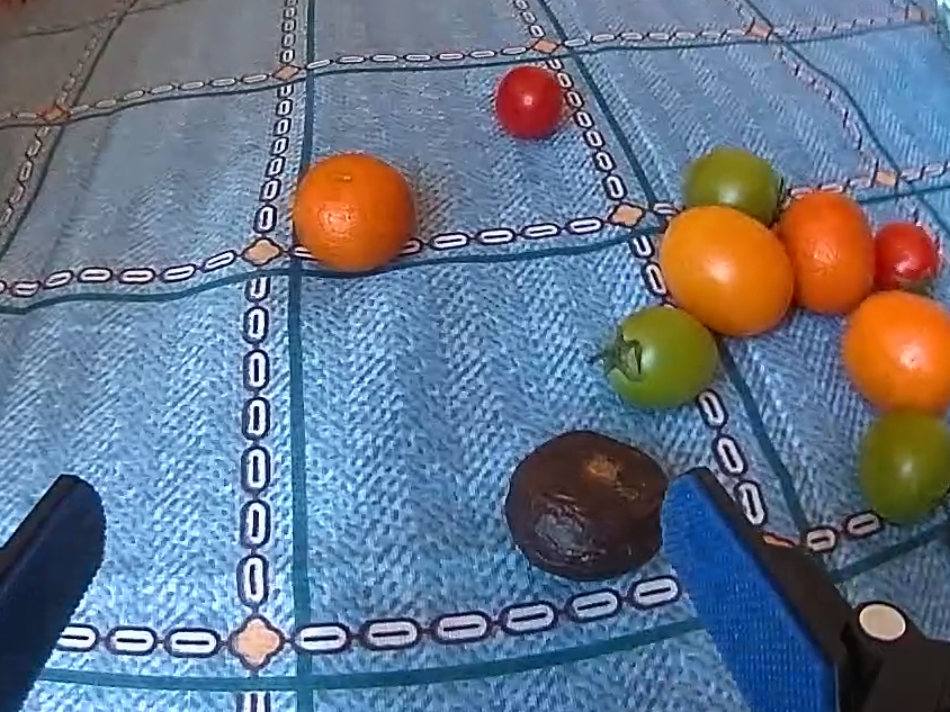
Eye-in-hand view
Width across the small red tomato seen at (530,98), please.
approx. 2.8 centimeters
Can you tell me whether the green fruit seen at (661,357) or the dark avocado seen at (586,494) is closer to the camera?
the dark avocado
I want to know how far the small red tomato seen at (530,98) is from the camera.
approx. 26.2 centimeters
